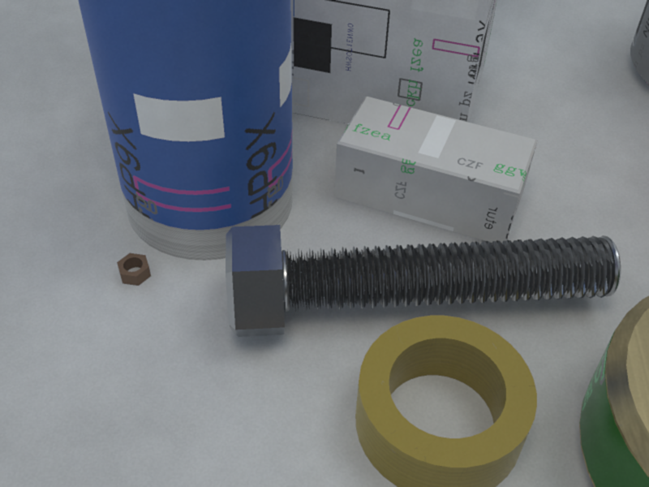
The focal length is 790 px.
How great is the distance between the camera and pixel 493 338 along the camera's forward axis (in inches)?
8.88

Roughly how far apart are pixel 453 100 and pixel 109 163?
0.134 meters

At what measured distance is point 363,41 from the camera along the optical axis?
29.1cm

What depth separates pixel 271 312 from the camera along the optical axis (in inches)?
9.03

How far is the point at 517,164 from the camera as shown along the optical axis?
0.873ft

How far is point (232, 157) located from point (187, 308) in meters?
0.052

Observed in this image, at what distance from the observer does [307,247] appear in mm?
274

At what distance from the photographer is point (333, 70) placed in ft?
0.998

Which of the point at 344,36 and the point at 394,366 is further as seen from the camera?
the point at 344,36

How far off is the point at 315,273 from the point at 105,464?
0.261 feet

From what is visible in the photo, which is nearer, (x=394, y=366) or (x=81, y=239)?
(x=394, y=366)

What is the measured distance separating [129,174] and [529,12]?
0.229 meters

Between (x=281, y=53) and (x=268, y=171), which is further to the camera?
(x=268, y=171)

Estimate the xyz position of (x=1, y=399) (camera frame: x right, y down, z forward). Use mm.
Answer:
(-95, 46, 230)

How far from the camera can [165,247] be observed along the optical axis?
269mm

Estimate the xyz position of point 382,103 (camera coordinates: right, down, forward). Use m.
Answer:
(0.021, -0.051, 0.288)

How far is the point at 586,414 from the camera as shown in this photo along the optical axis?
0.712ft
